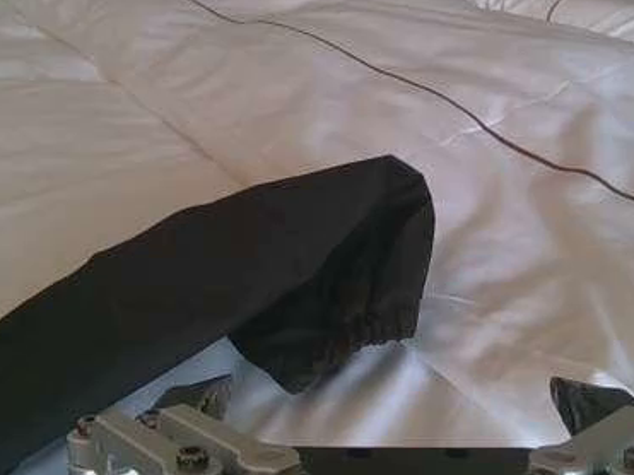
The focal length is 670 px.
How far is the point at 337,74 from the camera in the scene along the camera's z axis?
2.172 feet

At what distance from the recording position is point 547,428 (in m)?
0.312

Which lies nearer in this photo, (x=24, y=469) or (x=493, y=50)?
(x=24, y=469)

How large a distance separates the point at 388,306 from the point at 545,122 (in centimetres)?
29.1

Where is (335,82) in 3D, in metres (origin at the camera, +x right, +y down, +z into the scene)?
(0.019, -0.149, 0.646)

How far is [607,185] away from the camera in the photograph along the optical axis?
0.478 m

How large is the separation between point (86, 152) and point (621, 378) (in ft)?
1.653

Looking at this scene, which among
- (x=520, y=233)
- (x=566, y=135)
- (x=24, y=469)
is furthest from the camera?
(x=566, y=135)

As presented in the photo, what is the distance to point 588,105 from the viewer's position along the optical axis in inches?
22.84

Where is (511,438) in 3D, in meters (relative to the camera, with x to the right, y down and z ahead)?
(0.094, 0.097, 0.317)

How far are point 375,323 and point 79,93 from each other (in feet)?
1.845

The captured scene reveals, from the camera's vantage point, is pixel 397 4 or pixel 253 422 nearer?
pixel 253 422

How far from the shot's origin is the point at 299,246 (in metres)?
0.367

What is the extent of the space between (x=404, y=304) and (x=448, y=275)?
7.2 centimetres

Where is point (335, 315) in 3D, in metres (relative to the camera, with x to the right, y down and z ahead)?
(0.011, 0.043, 0.370)

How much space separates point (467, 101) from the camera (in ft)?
1.977

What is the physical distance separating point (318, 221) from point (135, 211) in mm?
215

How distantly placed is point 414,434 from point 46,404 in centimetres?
17.5

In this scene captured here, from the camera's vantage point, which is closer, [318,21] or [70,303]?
[70,303]

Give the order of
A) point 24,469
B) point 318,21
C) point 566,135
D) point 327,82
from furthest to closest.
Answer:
point 318,21 → point 327,82 → point 566,135 → point 24,469

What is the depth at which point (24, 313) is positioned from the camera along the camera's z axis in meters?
0.367

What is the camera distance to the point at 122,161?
62.0 cm

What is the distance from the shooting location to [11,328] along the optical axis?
1.196 feet
